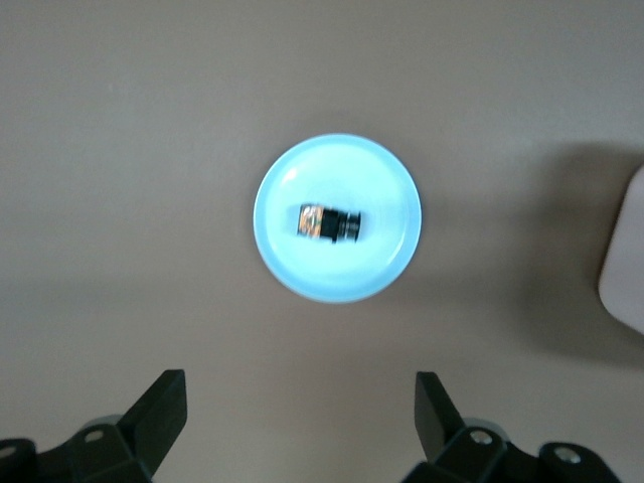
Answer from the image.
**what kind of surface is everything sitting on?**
Plain, smooth greyish surface

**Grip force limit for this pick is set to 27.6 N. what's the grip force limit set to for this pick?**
The grip force limit is 27.6 N.

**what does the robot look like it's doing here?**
It seems to be lining up to pick up the small dark cylindrical item or the dish under it.

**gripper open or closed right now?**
Open, jaws apart

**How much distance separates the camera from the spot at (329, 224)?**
0.420 m

